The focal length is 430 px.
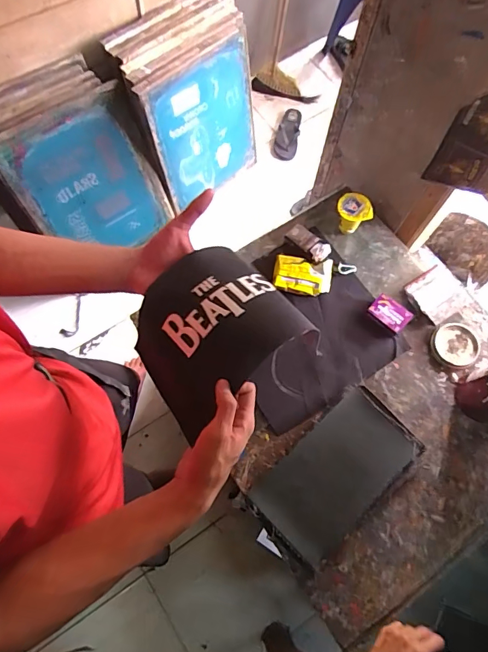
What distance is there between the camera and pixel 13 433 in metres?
0.363

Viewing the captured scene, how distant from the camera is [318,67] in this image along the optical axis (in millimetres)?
2140

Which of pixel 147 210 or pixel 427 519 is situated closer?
pixel 427 519

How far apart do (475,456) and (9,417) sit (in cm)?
87.5

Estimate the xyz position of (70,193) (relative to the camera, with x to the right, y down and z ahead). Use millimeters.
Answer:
(-592, -448, 1462)

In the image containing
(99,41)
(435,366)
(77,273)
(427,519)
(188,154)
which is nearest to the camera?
(77,273)

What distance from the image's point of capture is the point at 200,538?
1473 millimetres

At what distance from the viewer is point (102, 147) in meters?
1.458

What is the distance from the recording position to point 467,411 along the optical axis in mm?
900

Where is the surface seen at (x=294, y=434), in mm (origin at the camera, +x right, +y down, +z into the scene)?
(104, 226, 885)

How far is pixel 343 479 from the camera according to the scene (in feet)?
2.809

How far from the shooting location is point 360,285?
102.1 cm

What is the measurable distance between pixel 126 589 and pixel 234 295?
1240 mm

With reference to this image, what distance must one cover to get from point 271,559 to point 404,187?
1216 millimetres

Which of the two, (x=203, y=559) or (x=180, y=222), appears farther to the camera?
(x=203, y=559)

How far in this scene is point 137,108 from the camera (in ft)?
4.533

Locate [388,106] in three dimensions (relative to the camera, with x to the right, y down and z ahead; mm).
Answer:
(314, -477, 957)

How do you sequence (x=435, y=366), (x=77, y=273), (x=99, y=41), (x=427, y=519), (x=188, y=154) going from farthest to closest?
1. (x=188, y=154)
2. (x=99, y=41)
3. (x=435, y=366)
4. (x=427, y=519)
5. (x=77, y=273)

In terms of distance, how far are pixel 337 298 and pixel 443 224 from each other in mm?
729

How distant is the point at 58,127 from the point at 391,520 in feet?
4.726

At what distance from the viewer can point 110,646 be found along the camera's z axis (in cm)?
126.3

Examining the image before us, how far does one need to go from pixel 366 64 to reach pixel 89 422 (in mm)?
912

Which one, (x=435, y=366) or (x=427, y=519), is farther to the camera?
(x=435, y=366)
